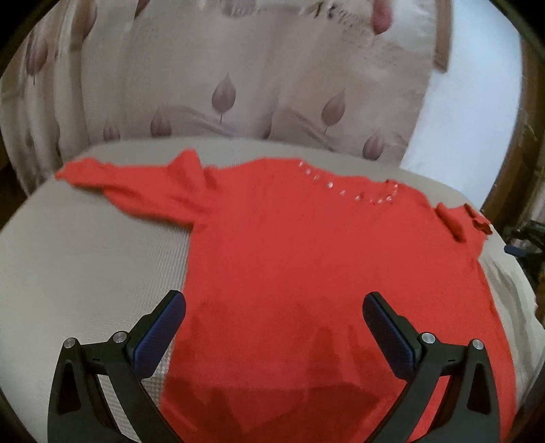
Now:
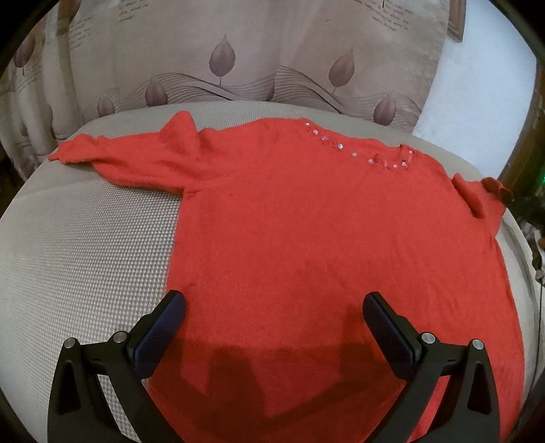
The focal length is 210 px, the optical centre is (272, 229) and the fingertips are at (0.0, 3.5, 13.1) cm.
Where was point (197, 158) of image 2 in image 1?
[203, 194]
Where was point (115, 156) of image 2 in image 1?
[123, 184]
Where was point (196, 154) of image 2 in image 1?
[202, 190]
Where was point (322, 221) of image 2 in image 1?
[315, 252]
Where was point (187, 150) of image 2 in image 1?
[194, 186]
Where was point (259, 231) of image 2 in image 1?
[258, 260]
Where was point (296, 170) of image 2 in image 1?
[290, 206]
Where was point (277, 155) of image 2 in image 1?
[274, 192]
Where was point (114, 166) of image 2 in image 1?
[123, 194]
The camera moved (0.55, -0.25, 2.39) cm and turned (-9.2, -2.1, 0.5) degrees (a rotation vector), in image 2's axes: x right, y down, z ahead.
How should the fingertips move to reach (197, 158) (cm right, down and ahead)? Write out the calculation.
Match in image 1: (203, 194)
Lens distortion: too large to triangulate
Estimated depth ≈ 18.6 cm
Right of the camera ≈ -7.4 cm
Down from the camera ≈ -6.8 cm
Offset = (right, down, depth) − fingertips = (-7.4, -6.8, 18.6) − (0.0, 3.5, 13.1) = (-7.4, -10.3, 5.5) cm
Between the fingers? no
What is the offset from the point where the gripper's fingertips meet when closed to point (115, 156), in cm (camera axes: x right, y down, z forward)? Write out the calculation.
Match in image 1: (123, 184)
Lens distortion: too large to triangulate
Estimated depth ≈ 18.2 cm
Right of the camera ≈ -18.4 cm
Down from the camera ≈ -8.5 cm
Offset = (right, down, depth) − fingertips = (-18.4, -8.5, 18.2) − (0.0, 3.5, 13.1) = (-18.4, -12.0, 5.1) cm
Between the fingers? no
